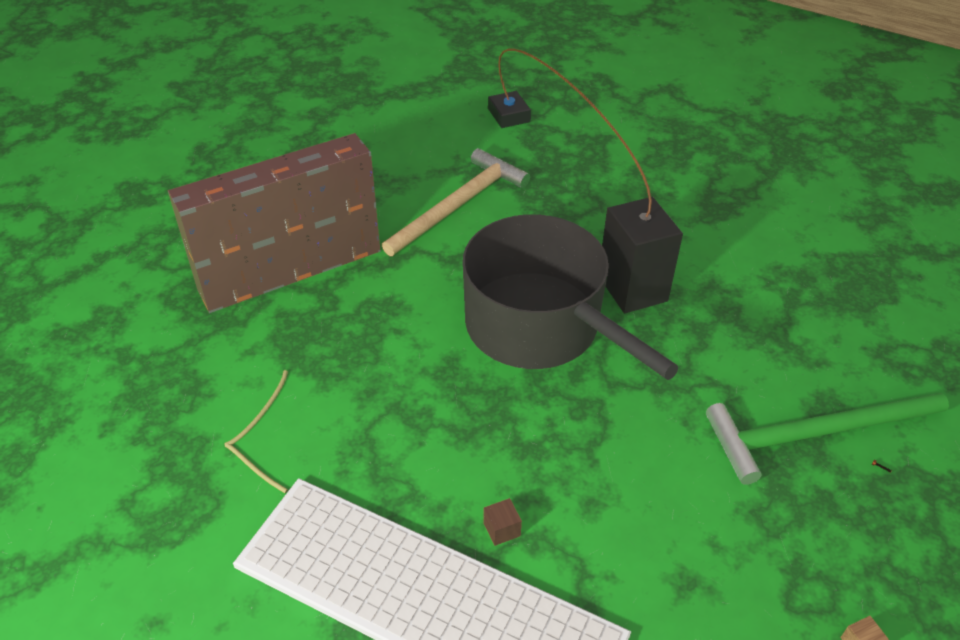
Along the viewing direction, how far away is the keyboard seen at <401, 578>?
1.02 m
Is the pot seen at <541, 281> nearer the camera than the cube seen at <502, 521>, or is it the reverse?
the cube
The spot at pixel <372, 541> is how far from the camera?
1.05 m
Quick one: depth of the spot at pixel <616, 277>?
1.33 m
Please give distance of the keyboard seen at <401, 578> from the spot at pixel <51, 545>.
0.42 m
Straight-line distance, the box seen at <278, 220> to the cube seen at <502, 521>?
0.54 m
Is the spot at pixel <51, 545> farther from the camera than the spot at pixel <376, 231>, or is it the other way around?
the spot at pixel <376, 231>
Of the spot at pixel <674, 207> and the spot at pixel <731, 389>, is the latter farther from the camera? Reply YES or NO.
NO
